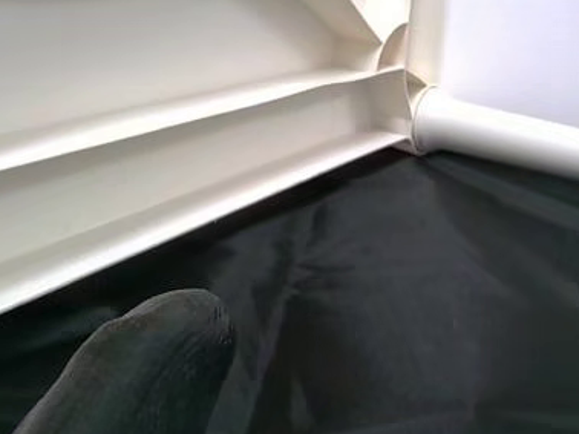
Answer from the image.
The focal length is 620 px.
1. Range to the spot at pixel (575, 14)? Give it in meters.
It's about 0.425 meters away.
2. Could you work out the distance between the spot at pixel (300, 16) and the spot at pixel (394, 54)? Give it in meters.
~0.113 meters
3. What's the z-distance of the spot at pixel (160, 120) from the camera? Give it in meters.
0.264 meters from the camera.
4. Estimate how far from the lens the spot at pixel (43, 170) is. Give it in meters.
0.226 meters from the camera.
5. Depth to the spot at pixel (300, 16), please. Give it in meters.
It's roughly 0.322 meters from the lens.
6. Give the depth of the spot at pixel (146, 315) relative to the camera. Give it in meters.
I'd say 0.086 meters.
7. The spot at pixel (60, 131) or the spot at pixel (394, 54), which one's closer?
The spot at pixel (60, 131), I think.
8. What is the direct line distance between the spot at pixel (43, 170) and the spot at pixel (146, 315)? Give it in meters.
I get 0.157 meters.
